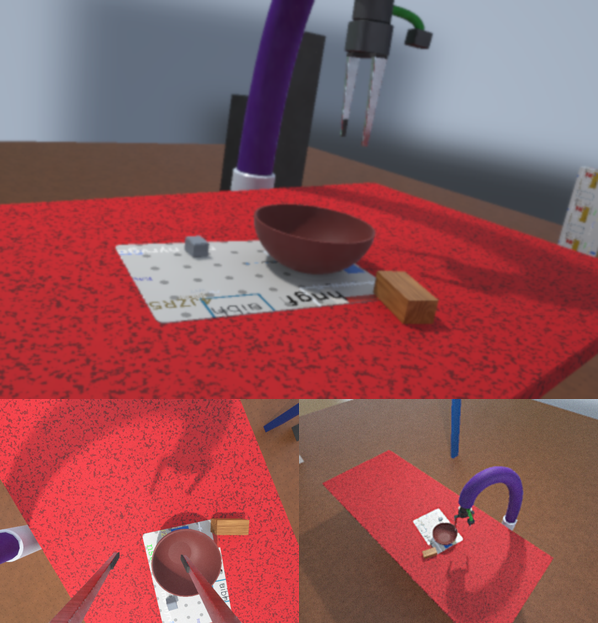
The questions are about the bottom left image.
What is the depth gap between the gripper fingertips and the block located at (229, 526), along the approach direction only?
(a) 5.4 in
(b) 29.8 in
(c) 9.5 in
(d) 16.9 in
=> a
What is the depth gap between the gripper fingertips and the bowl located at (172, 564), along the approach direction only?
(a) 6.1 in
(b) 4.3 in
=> a
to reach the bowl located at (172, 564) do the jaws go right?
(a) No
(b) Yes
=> b
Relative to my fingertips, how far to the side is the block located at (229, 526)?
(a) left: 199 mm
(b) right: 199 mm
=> b
